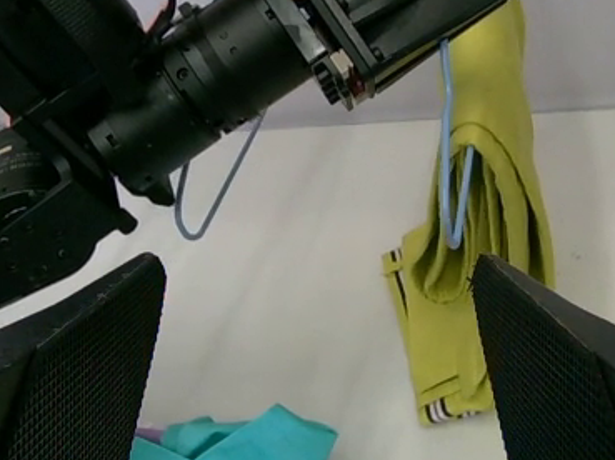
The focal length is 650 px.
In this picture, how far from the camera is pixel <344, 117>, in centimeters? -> 88.6cm.
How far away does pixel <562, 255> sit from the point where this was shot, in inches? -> 24.9in.
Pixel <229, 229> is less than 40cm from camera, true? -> Nope.
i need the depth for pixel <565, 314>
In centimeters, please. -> 10.6cm.
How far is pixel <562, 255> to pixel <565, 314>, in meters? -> 0.566m.
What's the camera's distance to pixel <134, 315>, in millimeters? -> 129mm.
